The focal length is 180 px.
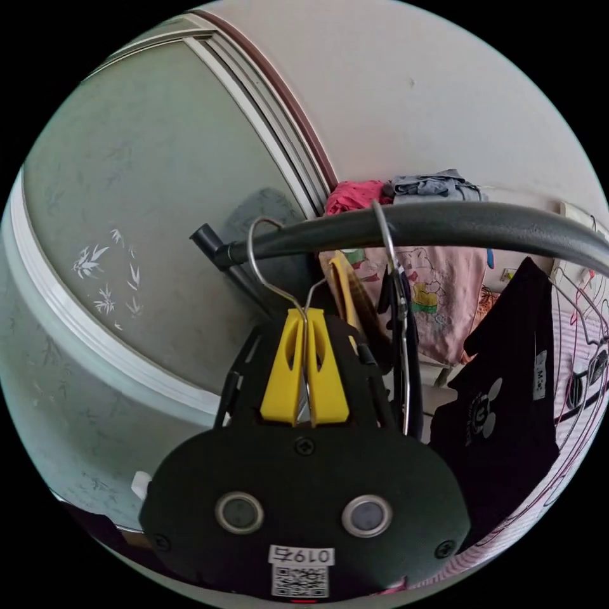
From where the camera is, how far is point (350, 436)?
0.151ft

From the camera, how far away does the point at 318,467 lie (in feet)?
0.126
